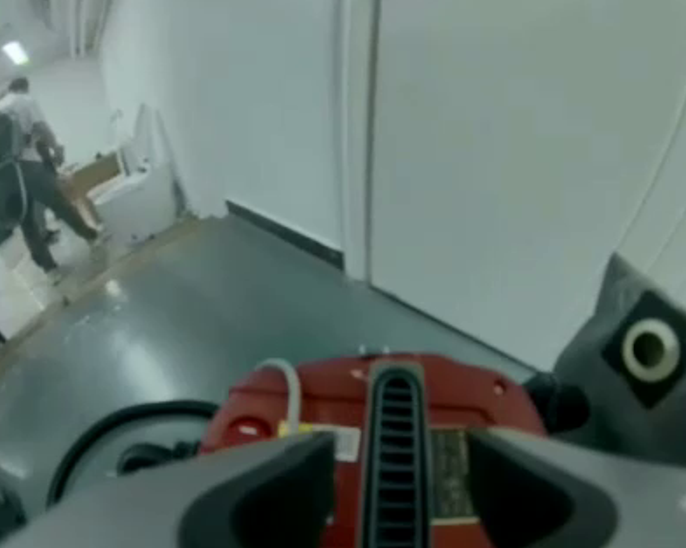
<question>I need to know which is nearer the camera, the black handle at (393, 486) or the surface at (440, 384). Answer in a sentence.</question>
<answer>From the camera's viewpoint, the closer of the black handle at (393, 486) and the surface at (440, 384) is the black handle at (393, 486).</answer>
<question>If you stretched a string from the black handle at (393, 486) straight to the surface at (278, 152), how long would it be? Answer in a sentence.</question>
<answer>Between the black handle at (393, 486) and the surface at (278, 152), the distance is 99.8 centimeters.</answer>
<question>Depth check: which is nearer the camera, the surface at (278, 152) or the surface at (477, 386)? Answer in a sentence.</question>
<answer>Between the surface at (278, 152) and the surface at (477, 386), the one closer to the camera is the surface at (477, 386).</answer>
<question>Could you estimate how much farther the surface at (519, 185) is from the camera than the surface at (442, 417)? Answer in a sentence.</question>
<answer>The surface at (519, 185) sits deeper in the scene than the surface at (442, 417), by 26.9 centimeters.</answer>
<question>Tell me the distance from the viewpoint to the surface at (526, 309). Answer in a sentence.</question>
<answer>Looking through the camera, the surface at (526, 309) is about 51.0 centimeters away.</answer>
<question>For this image, determine the depth of the surface at (215, 245). Answer in a sentence.</question>
<answer>From the lens, the surface at (215, 245) is about 121.1 centimeters away.</answer>
